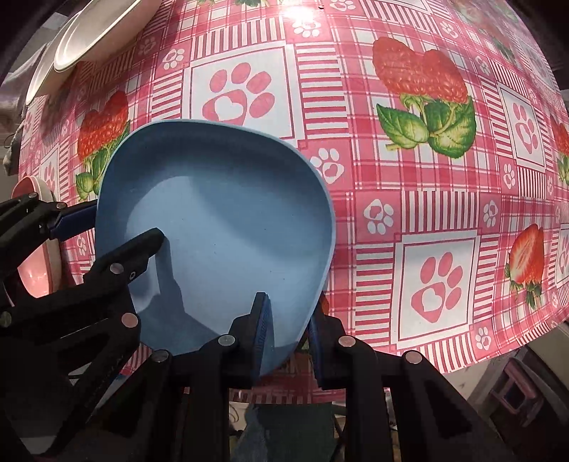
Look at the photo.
Question: At what distance from the camera does point (254, 220) appear? In mm, please.
Answer: 119

Question: Along the viewing direction, how far away is point (302, 264)? In mm, please.
Answer: 115

Question: Point (165, 204) closer than 210 millimetres to the lens? Write 1 for yes and 0 for no.
Answer: 1

Question: What's the depth to point (318, 222)? In mm, please.
Answer: 107

Question: Find the distance between point (363, 352) and the camera. In mm, please.
Answer: 66

